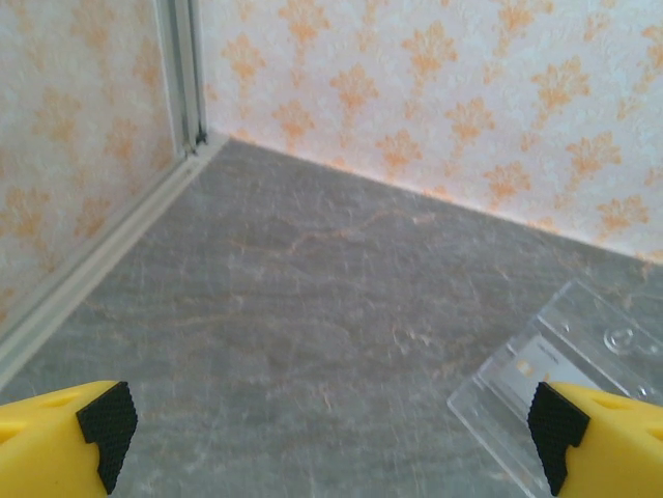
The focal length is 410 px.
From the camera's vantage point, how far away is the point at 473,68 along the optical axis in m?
0.436

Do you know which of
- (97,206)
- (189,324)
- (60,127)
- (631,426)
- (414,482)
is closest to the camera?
(631,426)

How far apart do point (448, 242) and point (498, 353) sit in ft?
0.554

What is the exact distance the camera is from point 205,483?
26.8 cm

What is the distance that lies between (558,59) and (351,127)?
23.4 cm

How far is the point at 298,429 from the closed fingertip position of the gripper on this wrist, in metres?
0.231

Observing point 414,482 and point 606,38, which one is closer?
point 414,482

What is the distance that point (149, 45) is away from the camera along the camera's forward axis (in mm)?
457

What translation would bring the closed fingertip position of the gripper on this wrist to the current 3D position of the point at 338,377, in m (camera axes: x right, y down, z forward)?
(0.008, 0.070, 0.241)

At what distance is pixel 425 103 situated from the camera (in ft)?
1.557

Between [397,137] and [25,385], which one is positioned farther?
[397,137]

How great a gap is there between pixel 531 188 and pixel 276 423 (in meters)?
0.411

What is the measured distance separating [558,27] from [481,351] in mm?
320

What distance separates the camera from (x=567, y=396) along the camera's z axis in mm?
81

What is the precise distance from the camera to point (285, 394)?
0.318 m

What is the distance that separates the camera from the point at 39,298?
1.164 ft

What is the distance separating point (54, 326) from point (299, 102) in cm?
36.6

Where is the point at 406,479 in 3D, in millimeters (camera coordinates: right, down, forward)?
(57, 163, 288)

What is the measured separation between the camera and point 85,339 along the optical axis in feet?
1.069

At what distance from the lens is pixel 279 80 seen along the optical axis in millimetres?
507

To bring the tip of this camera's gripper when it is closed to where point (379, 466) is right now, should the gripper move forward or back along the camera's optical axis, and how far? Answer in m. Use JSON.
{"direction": "forward", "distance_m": 0.198}

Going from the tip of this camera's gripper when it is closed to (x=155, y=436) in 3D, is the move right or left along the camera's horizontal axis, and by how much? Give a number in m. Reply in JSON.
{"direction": "left", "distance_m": 0.121}

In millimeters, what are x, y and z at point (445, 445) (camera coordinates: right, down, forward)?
(91, 149, 308)

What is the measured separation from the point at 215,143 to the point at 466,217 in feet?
1.138

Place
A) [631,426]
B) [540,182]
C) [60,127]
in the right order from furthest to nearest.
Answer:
[540,182] > [60,127] > [631,426]

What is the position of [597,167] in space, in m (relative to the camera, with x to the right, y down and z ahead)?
(0.313, -0.095, 0.466)

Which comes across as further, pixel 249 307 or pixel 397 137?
pixel 397 137
